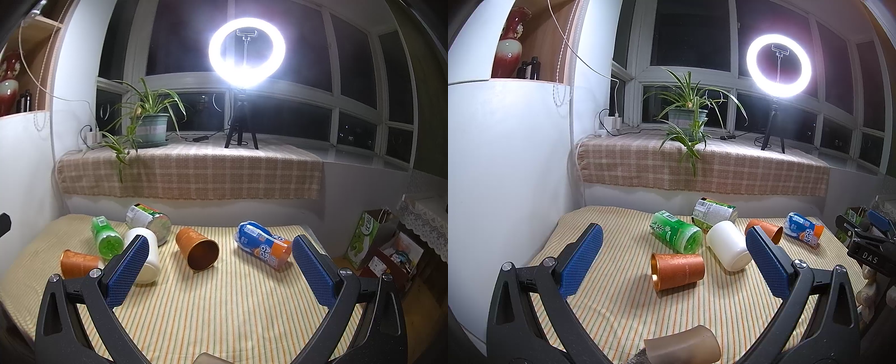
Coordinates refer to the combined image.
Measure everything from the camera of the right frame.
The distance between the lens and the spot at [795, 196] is 50.7 cm.
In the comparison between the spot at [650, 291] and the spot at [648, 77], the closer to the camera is the spot at [650, 291].
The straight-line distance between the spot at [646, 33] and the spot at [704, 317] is 148.6 cm.
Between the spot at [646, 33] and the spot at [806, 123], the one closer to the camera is the spot at [646, 33].
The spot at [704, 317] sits 20.4 cm from the camera.
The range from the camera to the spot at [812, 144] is 115.8 cm.
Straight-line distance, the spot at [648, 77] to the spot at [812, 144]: 149.7 cm.
